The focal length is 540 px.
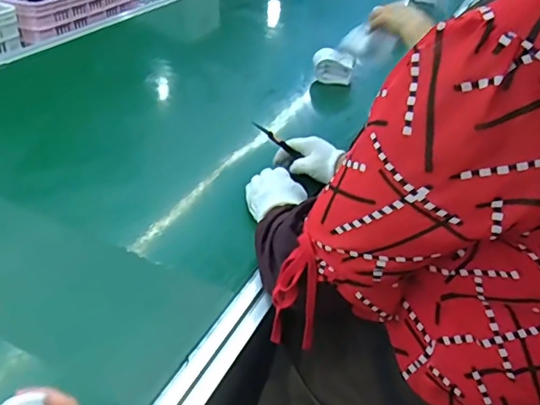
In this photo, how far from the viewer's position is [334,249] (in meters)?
0.472

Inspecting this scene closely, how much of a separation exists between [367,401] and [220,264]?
0.840 feet

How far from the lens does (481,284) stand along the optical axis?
44.2 centimetres

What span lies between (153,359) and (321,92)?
0.820 metres

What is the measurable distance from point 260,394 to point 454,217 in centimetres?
37.3

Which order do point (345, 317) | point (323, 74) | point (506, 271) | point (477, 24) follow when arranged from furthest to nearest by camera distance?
point (323, 74) > point (345, 317) > point (506, 271) > point (477, 24)

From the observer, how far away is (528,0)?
13.97 inches

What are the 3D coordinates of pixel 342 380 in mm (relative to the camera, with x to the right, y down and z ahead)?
(76, 189, 574)

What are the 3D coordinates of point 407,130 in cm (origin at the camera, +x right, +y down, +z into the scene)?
(9.9, -5.2, 38.9)

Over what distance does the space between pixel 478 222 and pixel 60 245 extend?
0.553 meters

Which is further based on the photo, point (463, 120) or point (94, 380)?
point (94, 380)

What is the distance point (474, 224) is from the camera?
390mm

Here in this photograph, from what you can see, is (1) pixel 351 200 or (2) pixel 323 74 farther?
(2) pixel 323 74

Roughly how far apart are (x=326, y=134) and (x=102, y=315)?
0.803 metres

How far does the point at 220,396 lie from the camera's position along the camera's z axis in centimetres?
66.7

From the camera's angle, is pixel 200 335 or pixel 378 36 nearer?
pixel 200 335

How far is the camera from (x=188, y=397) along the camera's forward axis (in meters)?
0.545

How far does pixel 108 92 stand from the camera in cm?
118.2

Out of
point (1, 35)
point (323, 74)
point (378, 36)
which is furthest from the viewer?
point (1, 35)

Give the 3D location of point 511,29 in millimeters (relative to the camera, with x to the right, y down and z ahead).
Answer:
(156, -112, 350)

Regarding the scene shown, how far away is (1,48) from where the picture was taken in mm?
1493

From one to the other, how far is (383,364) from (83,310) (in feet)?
1.225

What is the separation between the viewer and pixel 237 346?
0.588 metres
